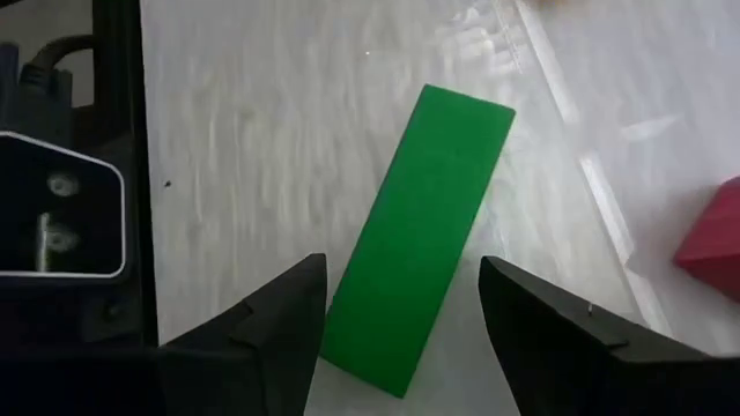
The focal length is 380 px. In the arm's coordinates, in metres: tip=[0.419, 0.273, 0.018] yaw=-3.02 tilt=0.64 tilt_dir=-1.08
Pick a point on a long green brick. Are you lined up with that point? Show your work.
Long green brick: pixel (419, 236)
Spot straight below the gripper: (406, 272)
Error right in the picture ≈ 0.004 m
Error up in the picture ≈ 0.011 m
Picture right, in the arm's axes = (cos(yaw), sin(yaw)) = (cos(-3.02), sin(-3.02)) = (-0.993, -0.121)
Picture up, in the arm's axes = (-sin(yaw), cos(yaw)) = (0.121, -0.993)
Move = error right × picture right + error up × picture up = 0.004 × (-0.993, -0.121) + 0.011 × (0.121, -0.993) = (-0.003, -0.011) m
New position = tip + move = (0.419, 0.273) + (-0.003, -0.011) = (0.416, 0.262) m
Length of the move = √((-0.003)² + (-0.011)²) = 0.011 m
Lined up (within 0.02 m)? 0.011 < 0.02, so yes
